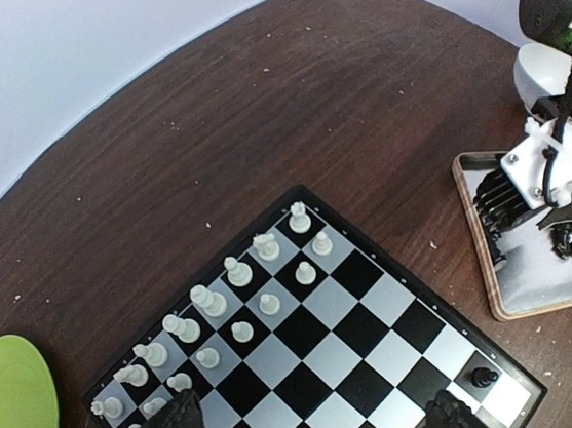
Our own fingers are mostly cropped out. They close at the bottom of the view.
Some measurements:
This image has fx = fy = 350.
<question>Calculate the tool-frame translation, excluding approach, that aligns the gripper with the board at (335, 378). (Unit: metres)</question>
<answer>right by 0.015 metres, down by 0.108 metres</answer>
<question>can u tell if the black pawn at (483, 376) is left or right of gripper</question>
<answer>right</answer>
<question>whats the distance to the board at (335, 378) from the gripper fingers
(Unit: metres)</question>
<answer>around 0.154 metres</answer>
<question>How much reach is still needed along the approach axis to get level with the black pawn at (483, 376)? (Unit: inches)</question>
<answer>around 3.8 inches</answer>
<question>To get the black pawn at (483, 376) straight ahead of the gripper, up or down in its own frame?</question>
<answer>down</answer>
